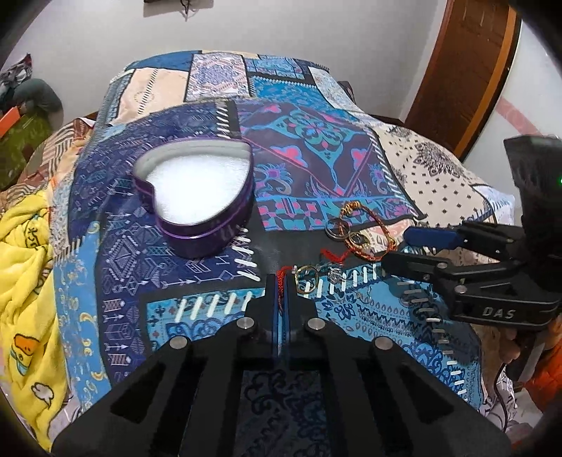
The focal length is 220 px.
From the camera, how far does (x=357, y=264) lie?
0.16 m

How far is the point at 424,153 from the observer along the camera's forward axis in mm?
274

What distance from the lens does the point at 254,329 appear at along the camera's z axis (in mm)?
76

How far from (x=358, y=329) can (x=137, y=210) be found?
0.19m

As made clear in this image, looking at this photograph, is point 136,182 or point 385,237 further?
point 385,237

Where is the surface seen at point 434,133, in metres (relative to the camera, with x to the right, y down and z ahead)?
(1.397, -0.849, 1.470)

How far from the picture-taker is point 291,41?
3.389 feet

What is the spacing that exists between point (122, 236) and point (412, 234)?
0.789 ft

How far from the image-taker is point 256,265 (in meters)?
0.14

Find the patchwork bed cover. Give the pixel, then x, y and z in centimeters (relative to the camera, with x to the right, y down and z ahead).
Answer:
[316, 150], at (3.8, -8.4, 22.8)

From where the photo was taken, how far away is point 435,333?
0.11m

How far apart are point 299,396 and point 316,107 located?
580 millimetres

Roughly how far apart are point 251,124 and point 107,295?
0.22m

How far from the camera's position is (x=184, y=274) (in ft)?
0.41

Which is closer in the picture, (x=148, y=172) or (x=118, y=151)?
(x=148, y=172)

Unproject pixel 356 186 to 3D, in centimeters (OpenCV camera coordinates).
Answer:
(8.4, -4.5, 22.9)

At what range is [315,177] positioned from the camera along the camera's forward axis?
0.21m

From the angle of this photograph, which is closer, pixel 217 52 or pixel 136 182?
pixel 136 182
